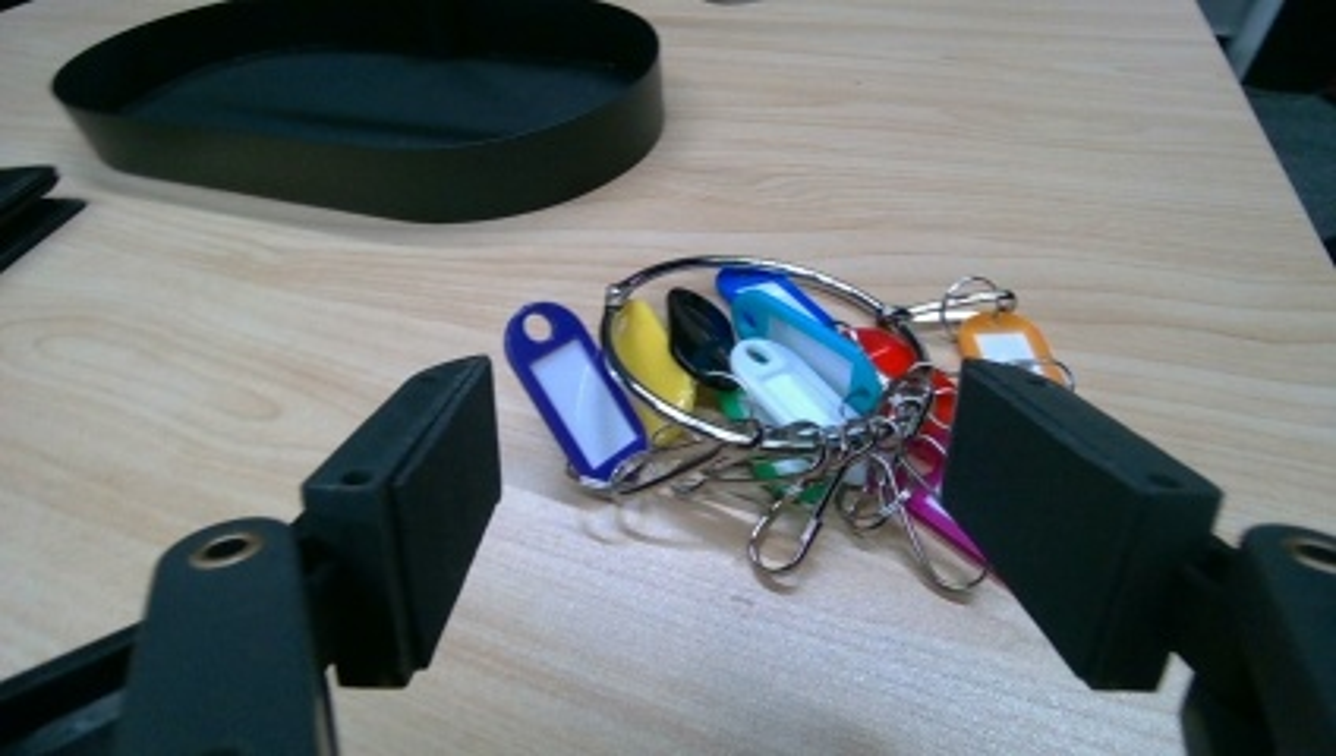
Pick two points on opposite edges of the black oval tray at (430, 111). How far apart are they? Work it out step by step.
Actual size ≈ 24.9 cm
Edge pixels: (67, 110), (660, 110)
Size in pixels = 660 − 67 = 593 px
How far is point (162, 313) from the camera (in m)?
0.227
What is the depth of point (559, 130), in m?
0.239
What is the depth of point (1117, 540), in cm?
6.7
